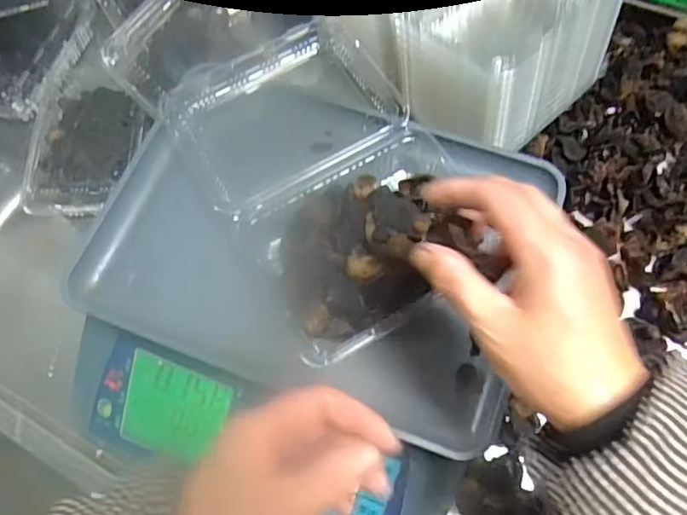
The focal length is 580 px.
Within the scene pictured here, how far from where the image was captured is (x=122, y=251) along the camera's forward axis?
0.45 metres

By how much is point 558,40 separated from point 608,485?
1.216ft

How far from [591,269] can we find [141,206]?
1.130 feet

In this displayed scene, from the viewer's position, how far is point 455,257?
28.5 cm

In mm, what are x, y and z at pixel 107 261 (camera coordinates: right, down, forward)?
(-183, 3, 448)

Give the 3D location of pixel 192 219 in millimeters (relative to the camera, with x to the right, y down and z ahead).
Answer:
(-122, -31, 465)

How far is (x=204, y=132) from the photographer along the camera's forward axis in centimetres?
47.7

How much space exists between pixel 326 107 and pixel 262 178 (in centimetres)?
8.4

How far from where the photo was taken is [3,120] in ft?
2.02

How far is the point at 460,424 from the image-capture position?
39.0 centimetres

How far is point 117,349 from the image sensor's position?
46.5cm

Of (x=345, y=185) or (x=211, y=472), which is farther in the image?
(x=345, y=185)

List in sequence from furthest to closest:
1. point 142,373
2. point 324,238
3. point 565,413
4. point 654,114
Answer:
1. point 654,114
2. point 142,373
3. point 324,238
4. point 565,413

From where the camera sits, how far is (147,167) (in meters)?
0.47

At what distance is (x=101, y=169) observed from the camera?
58.2 centimetres

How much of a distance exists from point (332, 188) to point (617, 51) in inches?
15.63

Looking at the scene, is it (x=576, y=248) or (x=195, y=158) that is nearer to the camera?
(x=576, y=248)

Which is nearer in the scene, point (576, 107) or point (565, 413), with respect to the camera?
point (565, 413)

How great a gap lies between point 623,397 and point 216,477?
0.596 ft

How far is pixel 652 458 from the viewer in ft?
0.75

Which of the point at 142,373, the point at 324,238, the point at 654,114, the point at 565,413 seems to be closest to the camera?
the point at 565,413

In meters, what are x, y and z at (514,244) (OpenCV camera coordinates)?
(0.078, -0.006, 0.264)

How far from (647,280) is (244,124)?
1.284ft
